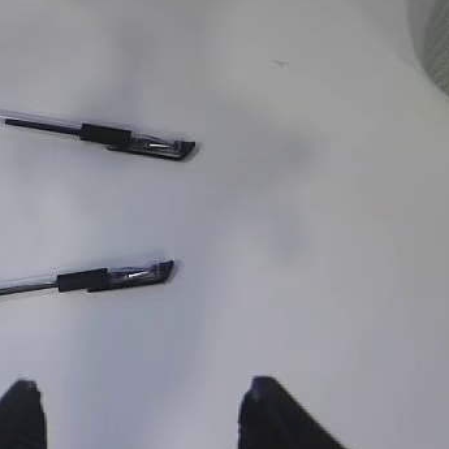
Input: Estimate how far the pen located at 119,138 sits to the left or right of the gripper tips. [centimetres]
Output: 0.7 cm to the left.
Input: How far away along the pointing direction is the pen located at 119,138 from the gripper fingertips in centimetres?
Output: Around 27.5 cm.
